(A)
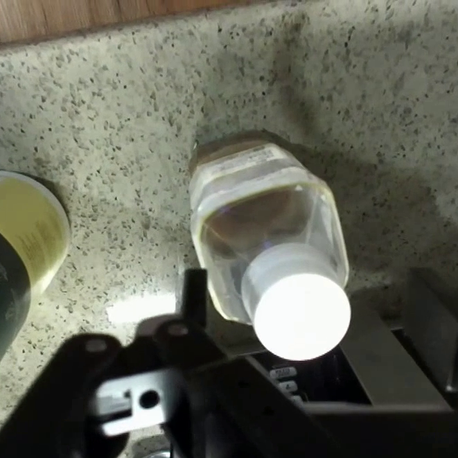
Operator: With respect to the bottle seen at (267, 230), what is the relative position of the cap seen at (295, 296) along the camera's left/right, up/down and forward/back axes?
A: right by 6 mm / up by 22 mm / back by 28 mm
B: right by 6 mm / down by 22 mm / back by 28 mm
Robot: B: right by 6 mm / down by 22 mm / back by 28 mm
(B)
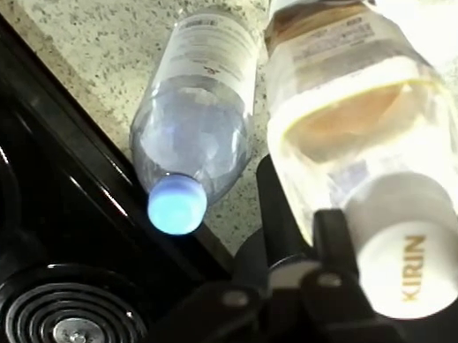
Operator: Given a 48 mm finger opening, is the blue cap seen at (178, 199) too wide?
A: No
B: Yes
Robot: A: No
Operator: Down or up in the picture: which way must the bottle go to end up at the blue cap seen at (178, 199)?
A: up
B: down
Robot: B: down
